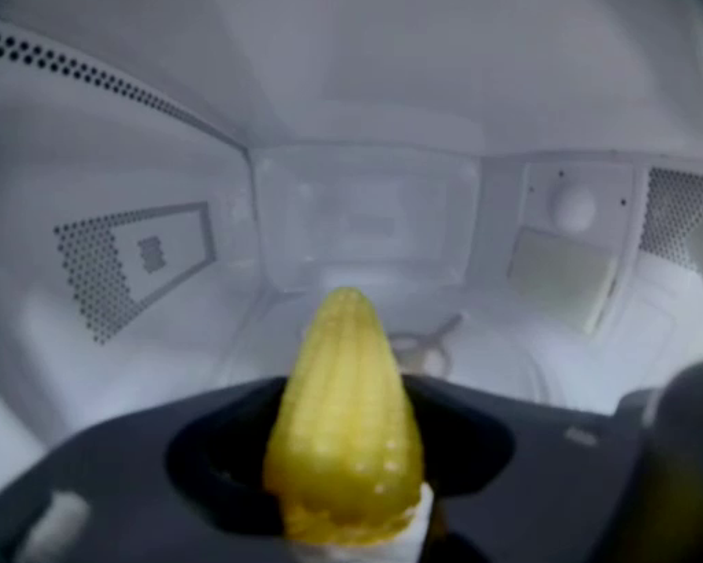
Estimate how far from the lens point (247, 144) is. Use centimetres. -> 18.2
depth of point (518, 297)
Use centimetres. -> 19.1
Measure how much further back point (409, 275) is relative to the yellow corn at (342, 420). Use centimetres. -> 20.9
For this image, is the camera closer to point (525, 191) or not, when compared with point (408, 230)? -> Yes
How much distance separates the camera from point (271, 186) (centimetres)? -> 21.1
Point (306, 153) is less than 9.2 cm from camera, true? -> No
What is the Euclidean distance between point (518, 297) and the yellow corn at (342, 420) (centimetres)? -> 22.3
